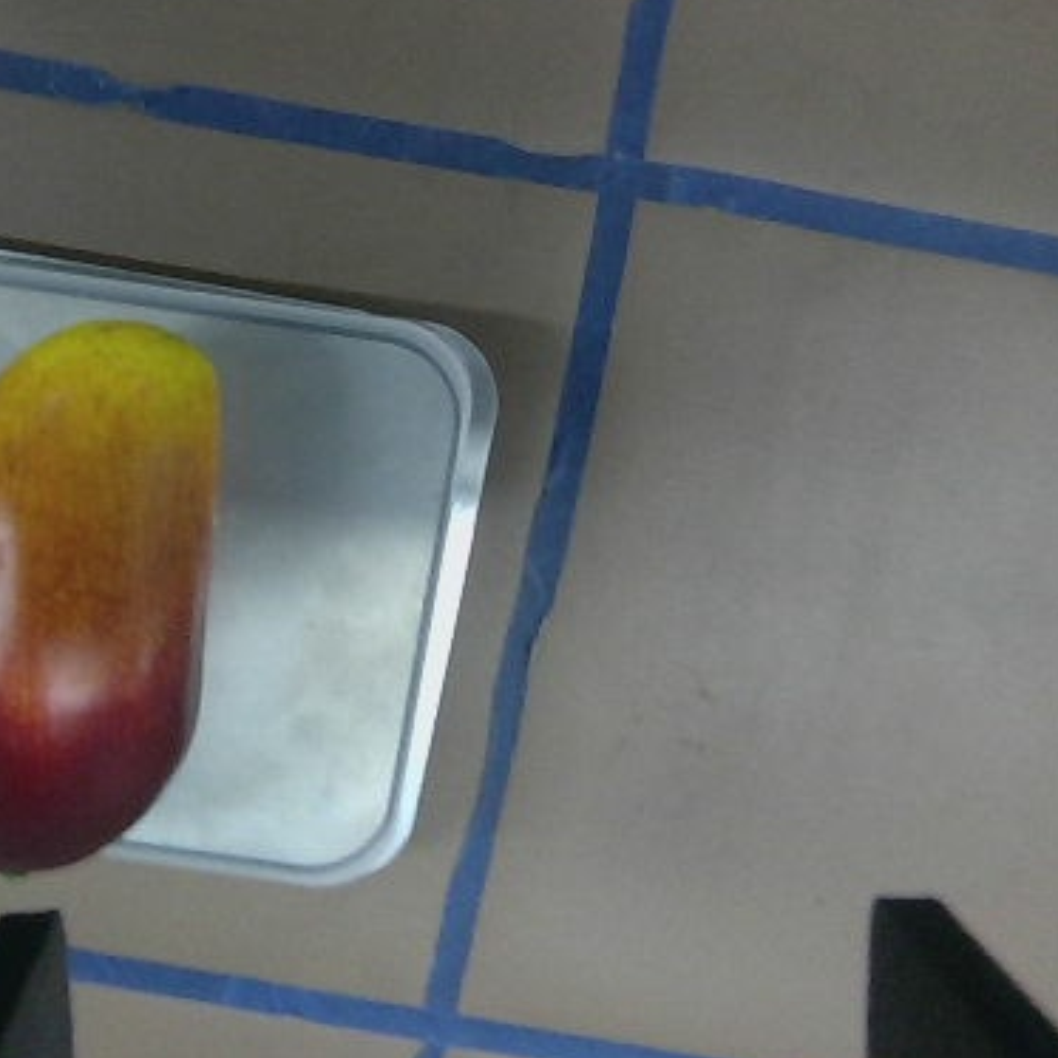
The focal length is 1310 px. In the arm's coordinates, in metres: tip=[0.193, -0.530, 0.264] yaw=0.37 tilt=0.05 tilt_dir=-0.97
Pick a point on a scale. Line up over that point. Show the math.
Scale: pixel (344, 631)
Where the gripper would land: (395, 570)
Error right in the image ≈ -0.013 m
Error up in the image ≈ -0.015 m
Image right, in the arm's axes = (cos(yaw), sin(yaw)) = (cos(0.37), sin(0.37)) = (0.932, 0.362)
Image up, in the arm's axes = (-sin(yaw), cos(yaw)) = (-0.362, 0.932)
Move = error right × image right + error up × image up = -0.013 × (0.932, 0.362) + (-0.015) × (-0.362, 0.932) = (-0.007, -0.019) m
New position = tip + move = (0.193, -0.530) + (-0.007, -0.019) = (0.186, -0.549) m
Distance to move = √((-0.007)² + (-0.019)²) = 0.02025 m
Lined up already (within 0.02 m)? 0.02025 ≥ 0.02, so no
